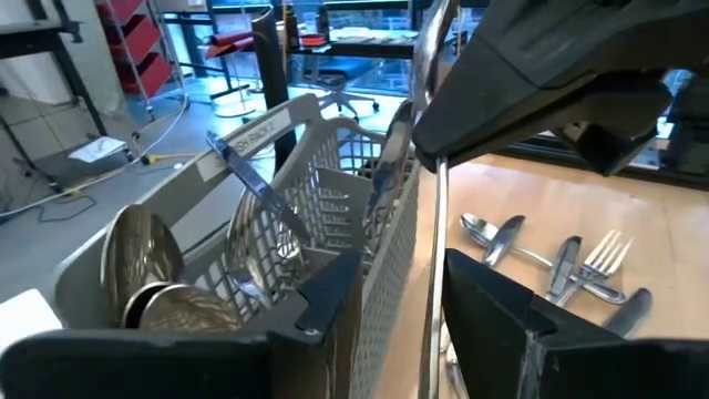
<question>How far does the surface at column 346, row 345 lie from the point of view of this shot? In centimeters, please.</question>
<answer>8.0 cm, roughly.</answer>
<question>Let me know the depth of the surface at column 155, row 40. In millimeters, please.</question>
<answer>I'd say 3384 mm.</answer>
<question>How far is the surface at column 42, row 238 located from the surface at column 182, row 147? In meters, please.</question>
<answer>Looks like 1.193 m.</answer>
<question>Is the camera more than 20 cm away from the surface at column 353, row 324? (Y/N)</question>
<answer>N.</answer>
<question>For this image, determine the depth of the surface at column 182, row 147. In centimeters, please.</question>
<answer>It's 289.8 cm away.</answer>
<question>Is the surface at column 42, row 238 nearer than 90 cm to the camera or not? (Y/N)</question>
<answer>N.</answer>
